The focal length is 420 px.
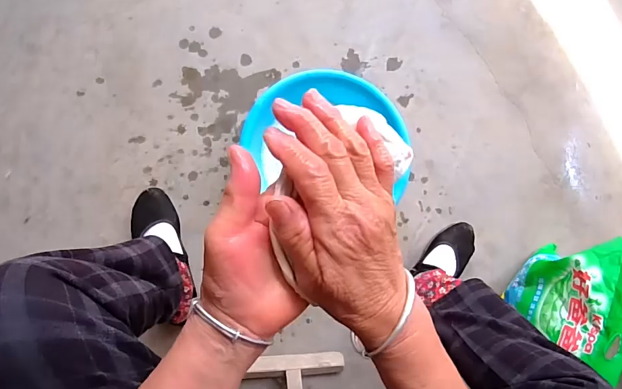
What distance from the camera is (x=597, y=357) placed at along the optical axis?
457mm

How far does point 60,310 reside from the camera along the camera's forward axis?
257 millimetres

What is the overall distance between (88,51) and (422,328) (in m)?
0.75

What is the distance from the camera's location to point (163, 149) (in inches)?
27.20

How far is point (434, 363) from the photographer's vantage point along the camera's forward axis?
26.2 cm

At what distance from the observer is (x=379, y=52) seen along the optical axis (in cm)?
75.6

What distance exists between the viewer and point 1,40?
0.66 meters

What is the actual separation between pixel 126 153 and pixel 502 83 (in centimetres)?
74.2

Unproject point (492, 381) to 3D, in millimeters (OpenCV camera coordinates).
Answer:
(214, 206, 415)

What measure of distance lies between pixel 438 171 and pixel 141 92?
21.93 inches

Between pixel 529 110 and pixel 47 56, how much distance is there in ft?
3.19

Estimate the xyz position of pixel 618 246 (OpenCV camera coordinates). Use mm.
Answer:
(491, 59, 528)

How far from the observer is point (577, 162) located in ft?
2.63

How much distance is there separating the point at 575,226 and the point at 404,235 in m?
0.42

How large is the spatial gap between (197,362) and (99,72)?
2.102 ft

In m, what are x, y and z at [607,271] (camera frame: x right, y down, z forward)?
(0.462, 0.097, 0.518)

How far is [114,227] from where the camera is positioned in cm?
66.9

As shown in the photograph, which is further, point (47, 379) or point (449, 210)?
point (449, 210)

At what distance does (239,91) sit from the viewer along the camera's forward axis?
71.5 centimetres
